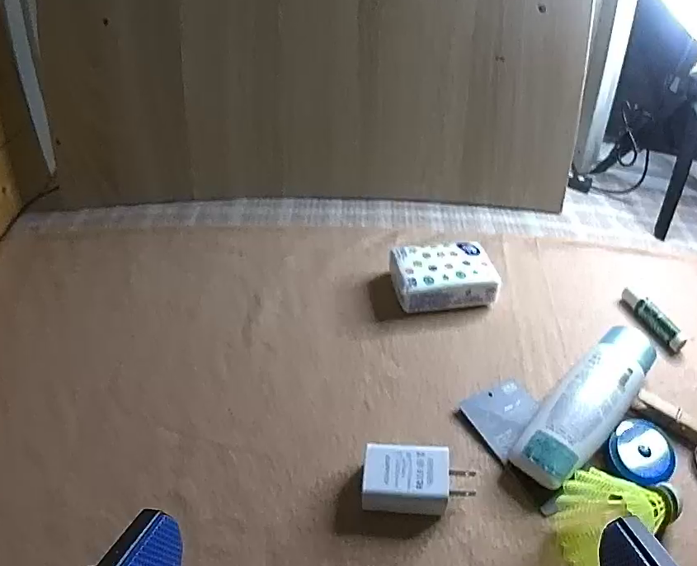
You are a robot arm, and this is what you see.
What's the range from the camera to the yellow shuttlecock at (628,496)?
Around 8.4 inches.

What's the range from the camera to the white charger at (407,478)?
Around 9.8 inches.

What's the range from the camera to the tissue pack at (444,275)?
Around 14.4 inches.

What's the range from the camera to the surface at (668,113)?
Around 17.9 inches.

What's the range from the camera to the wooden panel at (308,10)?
Around 16.2 inches.

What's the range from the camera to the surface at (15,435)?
Around 11.8 inches.

